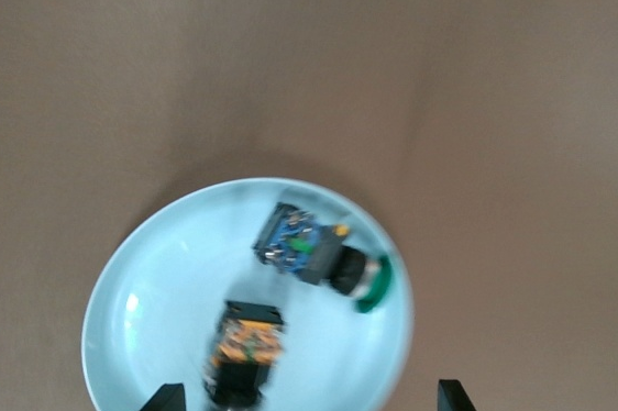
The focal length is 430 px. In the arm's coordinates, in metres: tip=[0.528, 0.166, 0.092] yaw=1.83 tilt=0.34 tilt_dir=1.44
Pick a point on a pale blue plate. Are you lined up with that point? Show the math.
Pale blue plate: at (152, 302)
Spot straight below the gripper: (272, 299)
Error right in the image ≈ -0.066 m
Error up in the image ≈ 0.007 m
Image right, in the arm's axes = (cos(yaw), sin(yaw)) = (cos(1.83), sin(1.83)) = (-0.256, 0.967)
Image up, in the arm's axes = (-sin(yaw), cos(yaw)) = (-0.967, -0.256)
Move = error right × image right + error up × image up = -0.066 × (-0.256, 0.967) + 0.007 × (-0.967, -0.256) = (0.010, -0.066) m
Goal = tip + move = (0.528, 0.166) + (0.010, -0.066) = (0.538, 0.100) m
Distance to move = √(0.010² + (-0.066)²) = 0.067 m
Lined up (within 0.02 m)? 0.067 ≥ 0.02, so no
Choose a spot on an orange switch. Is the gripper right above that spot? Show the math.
Orange switch: at (241, 362)
Spot straight below the gripper: (272, 299)
Error right in the image ≈ -0.022 m
Error up in the image ≈ -0.028 m
Image right, in the arm's axes = (cos(yaw), sin(yaw)) = (cos(1.83), sin(1.83)) = (-0.256, 0.967)
Image up, in the arm's axes = (-sin(yaw), cos(yaw)) = (-0.967, -0.256)
Move = error right × image right + error up × image up = -0.022 × (-0.256, 0.967) + (-0.028) × (-0.967, -0.256) = (0.033, -0.014) m
Goal = tip + move = (0.528, 0.166) + (0.033, -0.014) = (0.561, 0.152) m
Distance to move = √(0.033² + (-0.014)²) = 0.036 m
Lined up (within 0.02 m)? 0.036 ≥ 0.02, so no
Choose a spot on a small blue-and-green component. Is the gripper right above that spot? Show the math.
Small blue-and-green component: at (317, 255)
Spot straight below the gripper: (272, 299)
Error right in the image ≈ 0.022 m
Error up in the image ≈ 0.031 m
Image right, in the arm's axes = (cos(yaw), sin(yaw)) = (cos(1.83), sin(1.83)) = (-0.256, 0.967)
Image up, in the arm's axes = (-sin(yaw), cos(yaw)) = (-0.967, -0.256)
Move = error right × image right + error up × image up = 0.022 × (-0.256, 0.967) + 0.031 × (-0.967, -0.256) = (-0.036, 0.013) m
Goal = tip + move = (0.528, 0.166) + (-0.036, 0.013) = (0.492, 0.179) m
Distance to move = √((-0.036)² + 0.013²) = 0.038 m
Lined up (within 0.02 m)? 0.038 ≥ 0.02, so no
